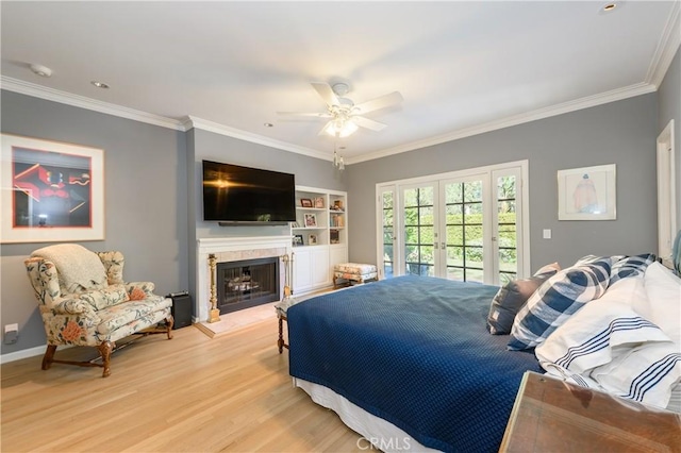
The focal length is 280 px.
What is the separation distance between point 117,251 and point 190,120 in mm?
1793

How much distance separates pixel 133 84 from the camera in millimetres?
2703

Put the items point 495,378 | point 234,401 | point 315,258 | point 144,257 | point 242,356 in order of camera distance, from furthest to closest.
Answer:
point 315,258, point 144,257, point 242,356, point 234,401, point 495,378

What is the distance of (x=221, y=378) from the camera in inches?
91.0

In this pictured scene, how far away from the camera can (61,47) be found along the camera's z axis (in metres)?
2.14

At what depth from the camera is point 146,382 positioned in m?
2.26

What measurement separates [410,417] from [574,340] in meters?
0.79

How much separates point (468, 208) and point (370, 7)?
122 inches

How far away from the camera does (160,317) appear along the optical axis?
115 inches

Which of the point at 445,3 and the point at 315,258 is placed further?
the point at 315,258

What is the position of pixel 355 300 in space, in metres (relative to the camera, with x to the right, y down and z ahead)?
(0.12, 0.57, 2.15)

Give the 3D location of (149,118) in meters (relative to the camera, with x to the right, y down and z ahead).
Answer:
(-2.36, -1.34, 3.44)

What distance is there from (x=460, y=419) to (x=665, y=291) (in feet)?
3.18

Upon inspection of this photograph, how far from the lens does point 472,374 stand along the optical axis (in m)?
1.17

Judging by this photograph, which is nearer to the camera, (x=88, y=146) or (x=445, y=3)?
(x=445, y=3)

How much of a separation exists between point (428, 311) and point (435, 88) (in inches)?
87.5

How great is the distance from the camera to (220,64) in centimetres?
237

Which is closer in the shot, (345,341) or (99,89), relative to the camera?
(345,341)

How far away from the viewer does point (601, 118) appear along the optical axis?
3.08m

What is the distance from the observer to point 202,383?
224cm

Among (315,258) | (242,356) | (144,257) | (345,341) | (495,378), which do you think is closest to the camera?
(495,378)

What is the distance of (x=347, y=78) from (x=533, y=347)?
97.8 inches

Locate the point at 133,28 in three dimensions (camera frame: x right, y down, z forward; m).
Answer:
(-1.45, -1.39, 1.94)
